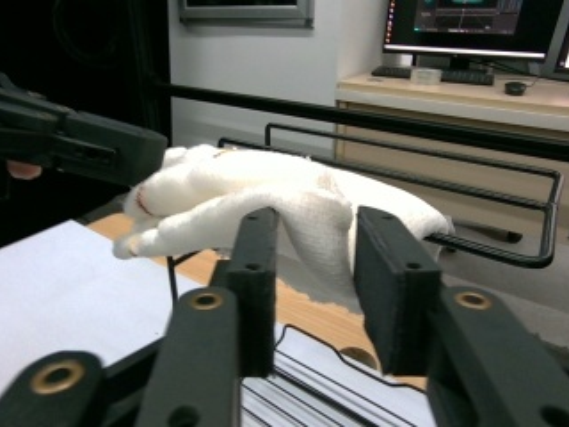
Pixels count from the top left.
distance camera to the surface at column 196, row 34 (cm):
161.9
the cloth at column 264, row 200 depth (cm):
12.4
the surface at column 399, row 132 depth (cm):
101.9
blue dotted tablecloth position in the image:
Blue dotted tablecloth not visible.
